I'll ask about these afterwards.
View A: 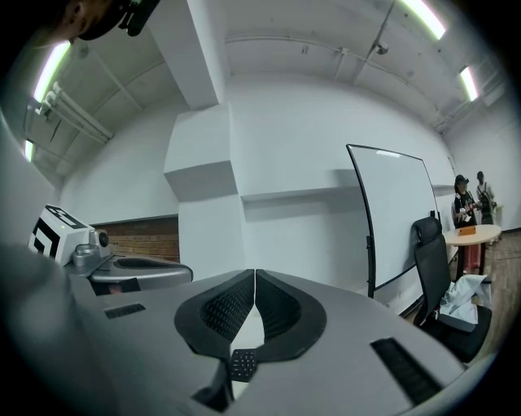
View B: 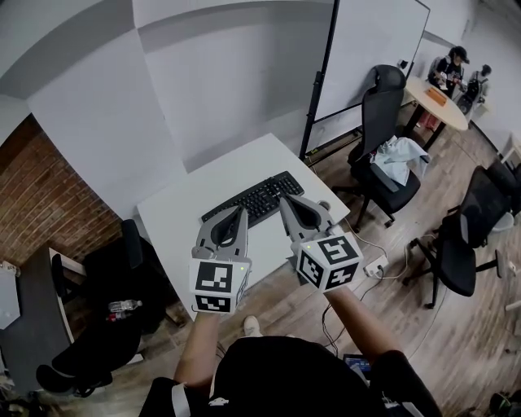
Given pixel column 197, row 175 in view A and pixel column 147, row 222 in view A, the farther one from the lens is pixel column 147, row 222 in view A.
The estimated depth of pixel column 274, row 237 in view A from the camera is 841 mm.
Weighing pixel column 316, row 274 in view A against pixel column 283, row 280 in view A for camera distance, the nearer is pixel column 283, row 280 in view A.
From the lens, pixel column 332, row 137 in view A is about 818 mm away.
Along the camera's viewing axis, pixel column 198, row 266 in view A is 638 mm out.
